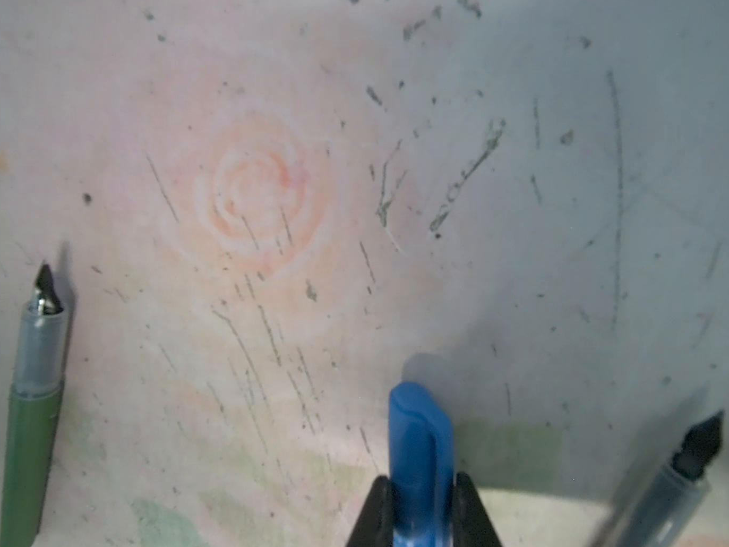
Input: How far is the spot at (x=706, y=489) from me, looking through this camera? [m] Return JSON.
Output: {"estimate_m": 0.07}
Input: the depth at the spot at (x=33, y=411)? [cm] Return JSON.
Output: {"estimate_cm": 13}
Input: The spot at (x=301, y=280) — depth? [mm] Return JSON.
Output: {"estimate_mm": 101}
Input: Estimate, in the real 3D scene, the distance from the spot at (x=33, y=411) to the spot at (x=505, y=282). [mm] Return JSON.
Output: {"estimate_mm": 158}
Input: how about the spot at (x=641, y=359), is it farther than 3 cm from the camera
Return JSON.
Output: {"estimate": true}
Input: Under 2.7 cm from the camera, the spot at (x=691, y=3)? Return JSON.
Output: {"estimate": false}
